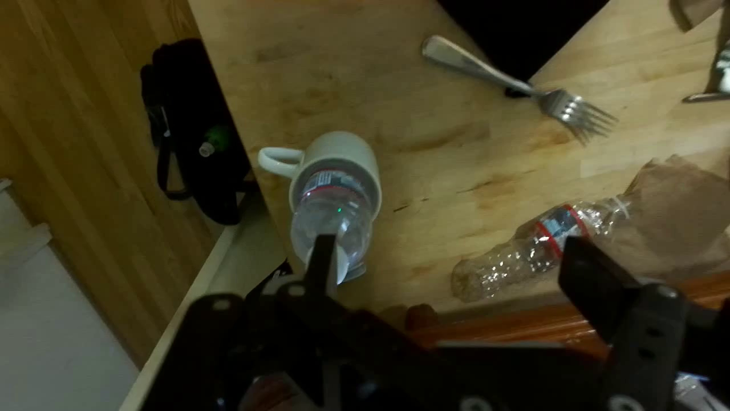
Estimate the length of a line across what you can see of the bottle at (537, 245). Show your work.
True size ≈ 22.5 cm
Opposite edges: (453, 293), (624, 197)
Apparent size = √((624 - 453)² + (293 - 197)²) = 196 px
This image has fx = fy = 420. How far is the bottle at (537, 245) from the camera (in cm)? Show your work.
Depth = focal length · true size / apparent size = 420 · 22.5 / 196 = 48.2 cm
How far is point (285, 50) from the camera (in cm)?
40.3
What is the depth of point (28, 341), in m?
1.369
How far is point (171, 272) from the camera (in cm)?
158.9
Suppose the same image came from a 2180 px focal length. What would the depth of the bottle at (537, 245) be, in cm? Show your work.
Depth = focal length · true size / apparent size = 2180 · 22.5 / 196 = 250.3 cm
